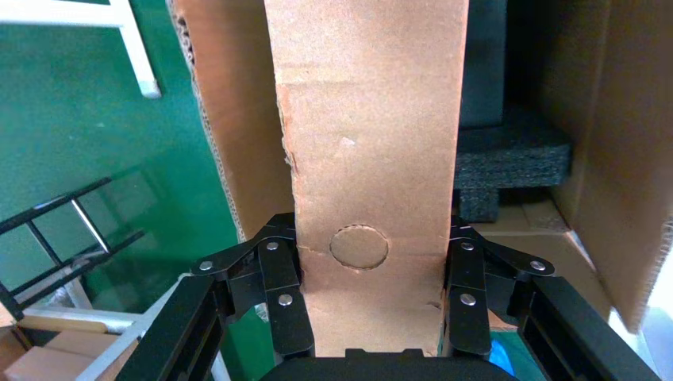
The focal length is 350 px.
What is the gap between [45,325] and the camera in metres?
1.21

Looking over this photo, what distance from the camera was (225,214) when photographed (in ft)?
4.37

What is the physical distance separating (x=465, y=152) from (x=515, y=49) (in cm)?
24.8

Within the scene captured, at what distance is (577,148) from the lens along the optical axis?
1.067 ft

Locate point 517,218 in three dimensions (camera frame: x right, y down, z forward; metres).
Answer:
(0.198, 0.026, 0.380)

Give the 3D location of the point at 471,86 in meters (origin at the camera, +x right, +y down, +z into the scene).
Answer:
(0.154, -0.124, 0.395)

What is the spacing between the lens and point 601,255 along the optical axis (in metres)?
0.28

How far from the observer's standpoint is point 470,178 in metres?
0.35

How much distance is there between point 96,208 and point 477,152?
1.63 m

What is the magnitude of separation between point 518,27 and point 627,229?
1.128 ft

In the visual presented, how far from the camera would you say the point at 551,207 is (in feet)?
1.27

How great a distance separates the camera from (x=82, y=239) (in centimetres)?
152.2

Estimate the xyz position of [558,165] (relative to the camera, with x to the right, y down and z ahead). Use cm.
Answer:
(21.2, -2.8, 32.9)

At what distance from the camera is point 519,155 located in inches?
13.01

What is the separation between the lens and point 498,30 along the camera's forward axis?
0.37 meters

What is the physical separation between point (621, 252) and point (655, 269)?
1.52 inches
